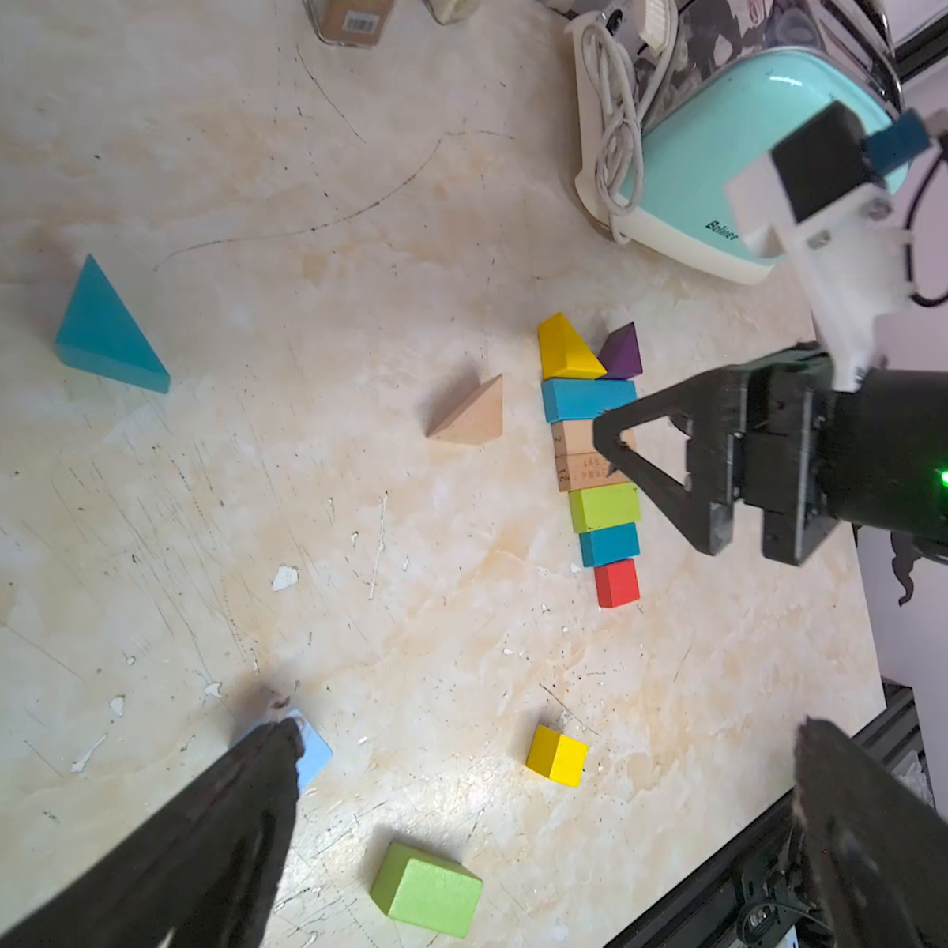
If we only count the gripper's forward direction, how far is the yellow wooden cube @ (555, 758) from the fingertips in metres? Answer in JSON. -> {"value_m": 0.151}
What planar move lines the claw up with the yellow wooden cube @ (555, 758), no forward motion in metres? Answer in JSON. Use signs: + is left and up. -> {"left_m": -0.012, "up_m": -0.218}
